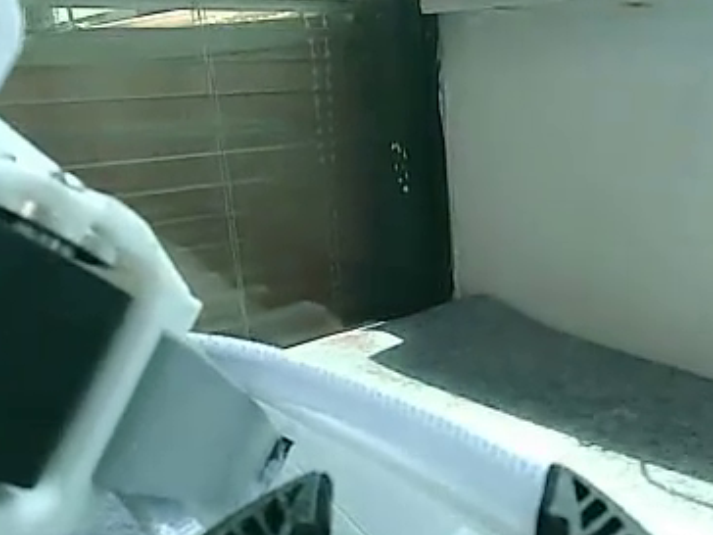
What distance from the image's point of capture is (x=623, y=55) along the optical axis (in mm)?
570

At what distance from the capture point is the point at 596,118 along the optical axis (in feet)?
1.99

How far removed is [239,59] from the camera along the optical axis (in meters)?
0.68

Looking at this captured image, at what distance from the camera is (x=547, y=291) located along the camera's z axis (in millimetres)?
694

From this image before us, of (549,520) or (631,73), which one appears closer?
(549,520)

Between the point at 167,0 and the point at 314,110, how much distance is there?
139 millimetres

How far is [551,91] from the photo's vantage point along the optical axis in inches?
24.97

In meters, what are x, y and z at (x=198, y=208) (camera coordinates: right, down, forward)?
(-0.121, -0.045, 0.689)

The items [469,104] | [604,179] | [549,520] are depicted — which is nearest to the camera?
[549,520]

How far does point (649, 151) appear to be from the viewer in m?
0.57

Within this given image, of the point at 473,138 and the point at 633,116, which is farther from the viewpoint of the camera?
the point at 473,138

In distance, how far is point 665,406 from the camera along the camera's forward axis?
0.54 meters

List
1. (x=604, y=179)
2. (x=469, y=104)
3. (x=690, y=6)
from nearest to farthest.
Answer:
(x=690, y=6) < (x=604, y=179) < (x=469, y=104)

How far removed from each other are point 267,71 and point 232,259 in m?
0.15

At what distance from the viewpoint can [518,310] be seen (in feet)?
2.38

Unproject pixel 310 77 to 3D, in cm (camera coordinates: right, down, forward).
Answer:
(-3.6, -15.0, 71.4)

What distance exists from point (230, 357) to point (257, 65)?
0.54 metres

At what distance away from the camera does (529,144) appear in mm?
669

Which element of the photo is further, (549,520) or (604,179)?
(604,179)

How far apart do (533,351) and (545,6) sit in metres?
0.24

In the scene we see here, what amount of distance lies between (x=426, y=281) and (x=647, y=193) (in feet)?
0.87

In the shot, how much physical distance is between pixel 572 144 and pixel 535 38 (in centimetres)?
7.8

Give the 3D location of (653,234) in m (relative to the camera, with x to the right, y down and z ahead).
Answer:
(0.199, -0.022, 0.589)
